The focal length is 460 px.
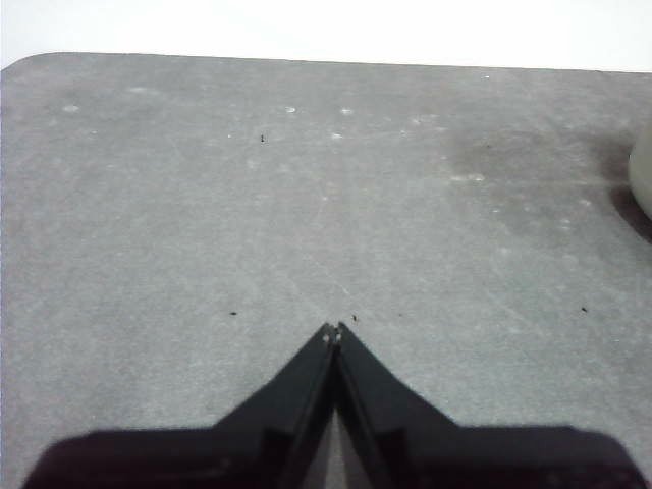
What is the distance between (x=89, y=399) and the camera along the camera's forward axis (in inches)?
8.92

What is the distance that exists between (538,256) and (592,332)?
0.240ft

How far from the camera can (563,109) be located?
1.898 ft

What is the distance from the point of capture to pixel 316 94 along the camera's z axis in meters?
0.581

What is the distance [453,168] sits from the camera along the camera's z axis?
440mm

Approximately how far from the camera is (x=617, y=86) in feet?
2.179

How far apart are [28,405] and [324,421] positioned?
0.186m

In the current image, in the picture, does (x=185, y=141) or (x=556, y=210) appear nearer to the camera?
(x=556, y=210)

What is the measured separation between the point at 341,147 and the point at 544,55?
455 mm

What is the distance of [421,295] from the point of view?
0.297m

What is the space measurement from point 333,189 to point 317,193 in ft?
0.051

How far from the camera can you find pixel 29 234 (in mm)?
325

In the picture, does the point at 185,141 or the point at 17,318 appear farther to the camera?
the point at 185,141

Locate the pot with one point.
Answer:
[642,173]

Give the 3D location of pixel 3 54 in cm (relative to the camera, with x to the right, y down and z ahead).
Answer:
(-46.8, -27.0, 65.3)

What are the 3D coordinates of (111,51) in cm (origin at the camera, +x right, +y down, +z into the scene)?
(-31.8, -27.8, 66.7)

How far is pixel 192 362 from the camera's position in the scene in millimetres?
248

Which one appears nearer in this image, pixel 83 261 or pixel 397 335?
pixel 397 335
